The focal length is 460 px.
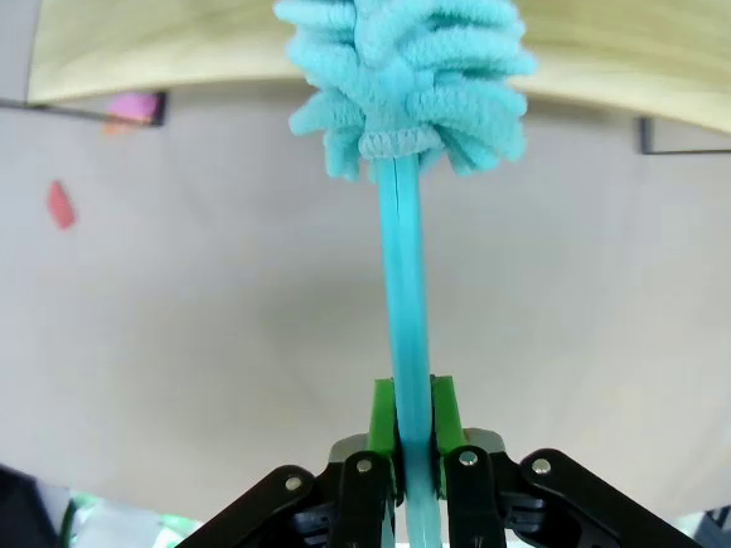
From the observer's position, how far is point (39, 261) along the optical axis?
36.6 centimetres

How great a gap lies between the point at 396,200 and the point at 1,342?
1.651 feet

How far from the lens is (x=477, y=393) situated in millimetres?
373

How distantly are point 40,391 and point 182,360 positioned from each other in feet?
0.653

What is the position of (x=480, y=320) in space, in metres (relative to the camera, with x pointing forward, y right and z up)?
(0.360, 0.093, -0.038)

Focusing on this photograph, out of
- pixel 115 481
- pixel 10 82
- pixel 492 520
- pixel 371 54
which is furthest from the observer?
pixel 115 481

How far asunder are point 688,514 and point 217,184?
0.632 meters

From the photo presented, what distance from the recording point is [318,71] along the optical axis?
0.380 feet

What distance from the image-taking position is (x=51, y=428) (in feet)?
1.340

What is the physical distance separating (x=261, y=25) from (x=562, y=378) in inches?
13.89

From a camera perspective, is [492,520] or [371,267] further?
[371,267]

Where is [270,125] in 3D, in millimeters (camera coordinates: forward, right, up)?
(335, -74, 114)

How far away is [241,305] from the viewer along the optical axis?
36.6cm

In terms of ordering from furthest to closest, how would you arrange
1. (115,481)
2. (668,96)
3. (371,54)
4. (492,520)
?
(115,481) > (668,96) > (371,54) > (492,520)

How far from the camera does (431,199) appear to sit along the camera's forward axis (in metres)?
0.342

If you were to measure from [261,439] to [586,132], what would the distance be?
1.261 ft

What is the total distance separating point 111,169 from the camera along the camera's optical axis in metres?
0.346

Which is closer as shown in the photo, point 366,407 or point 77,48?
point 77,48

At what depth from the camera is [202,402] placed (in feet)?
1.270

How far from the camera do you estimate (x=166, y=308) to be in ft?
1.212

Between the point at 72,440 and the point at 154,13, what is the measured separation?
17.61 inches

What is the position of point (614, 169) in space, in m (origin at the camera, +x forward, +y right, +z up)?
(0.330, 0.203, 0.086)

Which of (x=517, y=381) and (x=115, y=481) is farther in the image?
(x=115, y=481)
